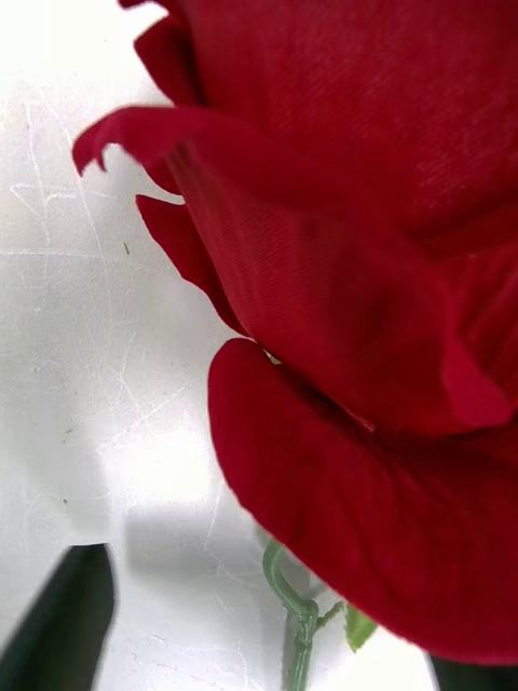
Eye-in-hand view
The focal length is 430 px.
Between pixel (291, 662) and pixel (123, 349), the greater distance from the camera belongs to pixel (291, 662).
Pixel (122, 605) appears at a camera distance of 12.1 cm.
Measured from the camera, pixel (186, 647) is 12.7 cm away.
Pixel (232, 572) and pixel (186, 647) sit about 3.1 cm from each other.
The distance between the camera and pixel (232, 572) comes out to 12.0 cm.
Pixel (291, 662) and pixel (123, 349) are 11.1 cm apart.
Pixel (130, 52) appears at a camera distance of 8.2 cm.
